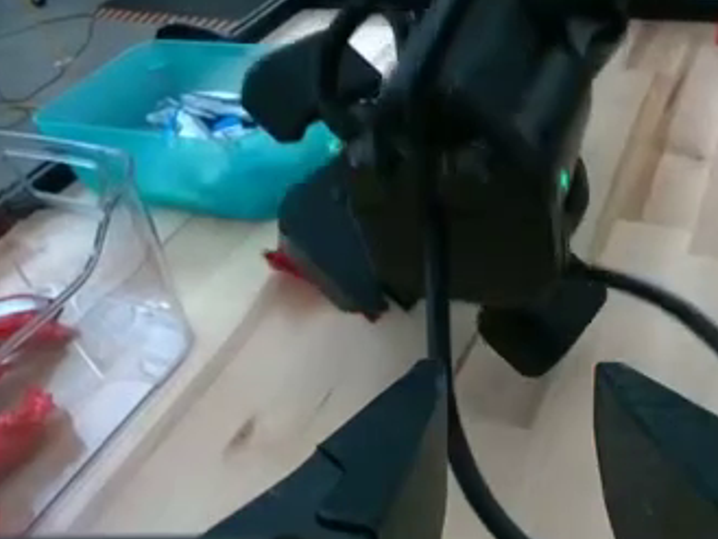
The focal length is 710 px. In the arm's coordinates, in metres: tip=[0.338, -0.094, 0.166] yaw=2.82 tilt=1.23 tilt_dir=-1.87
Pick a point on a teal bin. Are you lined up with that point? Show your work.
Teal bin: pixel (225, 177)
Where the gripper would land if it went straight down: below the picture
Error right in the picture ≈ -0.168 m
Error up in the picture ≈ 0.304 m
Picture right, in the arm's axes = (cos(yaw), sin(yaw)) = (cos(2.82), sin(2.82)) = (-0.949, 0.316)
Picture up, in the arm's axes = (-sin(yaw), cos(yaw)) = (-0.316, -0.949)
Move = error right · picture right + error up · picture up = -0.168 · (-0.949, 0.316) + 0.304 · (-0.316, -0.949) = (0.063, -0.342) m
Goal = tip + move = (0.338, -0.094) + (0.063, -0.342) = (0.401, -0.436) m
Length of the move = √(0.063² + (-0.342)²) = 0.348 m
Lined up (within 0.02 m)? 0.348 ≥ 0.02, so no
